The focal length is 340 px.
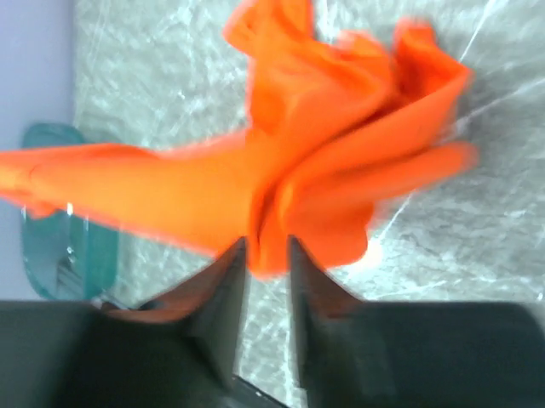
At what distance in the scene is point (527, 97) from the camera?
312 millimetres

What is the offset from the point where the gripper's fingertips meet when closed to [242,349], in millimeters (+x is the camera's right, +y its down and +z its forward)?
(-54, 217, 385)

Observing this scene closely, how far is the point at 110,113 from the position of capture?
0.644 metres

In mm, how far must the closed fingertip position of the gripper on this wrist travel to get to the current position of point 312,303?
72

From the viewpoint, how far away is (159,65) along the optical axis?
0.560 metres

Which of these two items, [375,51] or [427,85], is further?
[375,51]

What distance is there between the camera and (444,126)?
1.135 ft

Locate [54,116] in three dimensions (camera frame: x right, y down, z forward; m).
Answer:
(-0.495, -0.191, 0.729)

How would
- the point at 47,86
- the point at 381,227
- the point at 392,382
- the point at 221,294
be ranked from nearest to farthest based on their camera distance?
1. the point at 392,382
2. the point at 221,294
3. the point at 381,227
4. the point at 47,86

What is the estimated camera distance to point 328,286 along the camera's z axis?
89 millimetres

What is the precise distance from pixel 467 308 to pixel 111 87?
72.6 cm

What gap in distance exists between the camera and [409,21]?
0.356 metres

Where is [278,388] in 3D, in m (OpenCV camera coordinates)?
(0.000, 0.281, 0.504)

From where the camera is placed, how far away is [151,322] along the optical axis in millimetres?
44

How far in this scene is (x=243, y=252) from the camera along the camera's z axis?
0.138 m

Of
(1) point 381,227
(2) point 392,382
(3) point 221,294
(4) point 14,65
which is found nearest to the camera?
(2) point 392,382

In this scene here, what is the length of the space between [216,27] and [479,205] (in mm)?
423

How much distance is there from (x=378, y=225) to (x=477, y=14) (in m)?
0.238

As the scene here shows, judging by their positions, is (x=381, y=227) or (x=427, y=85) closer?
(x=427, y=85)

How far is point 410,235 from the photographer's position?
1.249 feet

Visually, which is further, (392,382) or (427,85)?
(427,85)

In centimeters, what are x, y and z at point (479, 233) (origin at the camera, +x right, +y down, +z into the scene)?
(20.8, 3.2, 34.5)

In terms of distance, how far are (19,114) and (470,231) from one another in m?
0.828

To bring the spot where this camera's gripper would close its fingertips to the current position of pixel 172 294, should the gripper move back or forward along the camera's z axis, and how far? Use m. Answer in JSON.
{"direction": "back", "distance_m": 0.064}

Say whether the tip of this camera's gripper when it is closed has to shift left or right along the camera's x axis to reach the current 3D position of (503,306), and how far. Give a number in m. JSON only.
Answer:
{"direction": "right", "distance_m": 0.028}

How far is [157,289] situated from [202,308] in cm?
61.3

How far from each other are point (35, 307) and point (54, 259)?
0.915m
